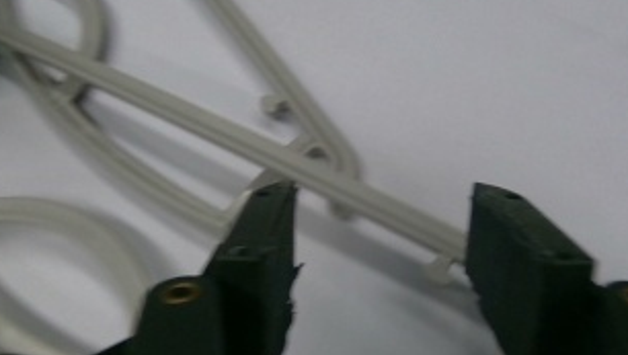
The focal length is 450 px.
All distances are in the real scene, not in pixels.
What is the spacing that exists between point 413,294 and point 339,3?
158 millimetres

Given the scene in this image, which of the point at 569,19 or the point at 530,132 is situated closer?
the point at 530,132

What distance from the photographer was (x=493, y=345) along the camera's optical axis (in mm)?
146

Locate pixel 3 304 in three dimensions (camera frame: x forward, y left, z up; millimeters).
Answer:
(167, 112, -46)

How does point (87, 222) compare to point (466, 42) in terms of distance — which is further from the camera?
point (466, 42)

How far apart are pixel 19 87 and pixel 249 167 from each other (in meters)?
0.124

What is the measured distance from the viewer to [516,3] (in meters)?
0.229

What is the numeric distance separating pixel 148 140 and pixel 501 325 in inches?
6.51

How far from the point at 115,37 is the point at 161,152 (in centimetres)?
7.9

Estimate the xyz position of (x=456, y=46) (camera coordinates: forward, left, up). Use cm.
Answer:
(21.6, -7.0, 6.5)

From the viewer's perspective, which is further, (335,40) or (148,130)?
(335,40)

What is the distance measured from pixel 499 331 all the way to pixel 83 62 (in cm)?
21.7

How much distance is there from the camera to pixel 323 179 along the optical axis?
176 millimetres

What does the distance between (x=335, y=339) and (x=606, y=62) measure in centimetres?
18.0

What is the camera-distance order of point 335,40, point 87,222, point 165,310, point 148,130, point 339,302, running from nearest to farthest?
point 165,310, point 339,302, point 87,222, point 148,130, point 335,40

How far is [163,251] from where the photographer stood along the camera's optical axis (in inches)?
6.80

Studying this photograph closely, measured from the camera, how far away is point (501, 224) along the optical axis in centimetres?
8.3

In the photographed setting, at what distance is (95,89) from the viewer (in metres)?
0.217

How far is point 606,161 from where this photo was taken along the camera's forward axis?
0.583 ft

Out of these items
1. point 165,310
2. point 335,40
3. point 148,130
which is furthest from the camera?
point 335,40

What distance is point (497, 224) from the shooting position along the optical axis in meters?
0.085

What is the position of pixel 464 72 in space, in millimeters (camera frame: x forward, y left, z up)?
(207, -71, 49)

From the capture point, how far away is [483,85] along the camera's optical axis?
203 millimetres
